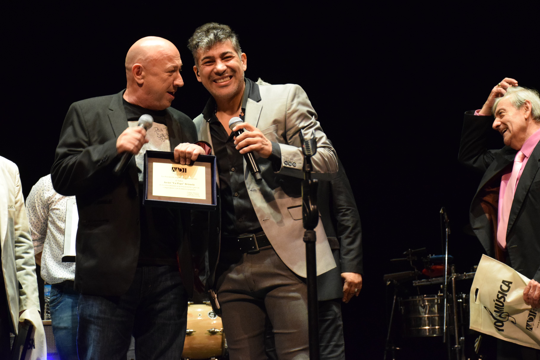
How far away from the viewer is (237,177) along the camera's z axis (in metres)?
1.98

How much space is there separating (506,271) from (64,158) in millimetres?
2042

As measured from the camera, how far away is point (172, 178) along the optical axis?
1738 mm

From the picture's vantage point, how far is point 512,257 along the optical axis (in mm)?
2578

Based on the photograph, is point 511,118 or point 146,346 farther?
point 511,118

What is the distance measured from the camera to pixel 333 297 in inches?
100

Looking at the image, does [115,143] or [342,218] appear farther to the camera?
[342,218]

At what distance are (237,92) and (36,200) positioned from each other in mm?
1864

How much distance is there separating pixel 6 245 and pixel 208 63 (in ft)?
3.76

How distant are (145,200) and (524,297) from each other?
5.96ft

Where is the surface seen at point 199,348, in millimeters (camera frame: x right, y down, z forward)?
(-678, 1624, 4836)

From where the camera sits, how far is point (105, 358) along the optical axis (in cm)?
164

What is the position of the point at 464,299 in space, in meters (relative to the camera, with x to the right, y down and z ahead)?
(2.20, 1.35, 5.68)

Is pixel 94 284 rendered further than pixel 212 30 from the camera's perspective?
No

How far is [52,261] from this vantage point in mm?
3107

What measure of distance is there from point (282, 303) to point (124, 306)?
0.56 metres

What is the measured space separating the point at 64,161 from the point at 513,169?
2270mm

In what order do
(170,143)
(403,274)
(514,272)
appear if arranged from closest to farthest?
(170,143) → (514,272) → (403,274)

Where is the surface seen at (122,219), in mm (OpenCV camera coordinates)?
(-504, 135, 1720)

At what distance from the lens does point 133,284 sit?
5.70 feet

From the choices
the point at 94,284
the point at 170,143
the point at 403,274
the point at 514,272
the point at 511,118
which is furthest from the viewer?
the point at 403,274

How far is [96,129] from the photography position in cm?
185

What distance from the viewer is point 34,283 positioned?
7.50 ft
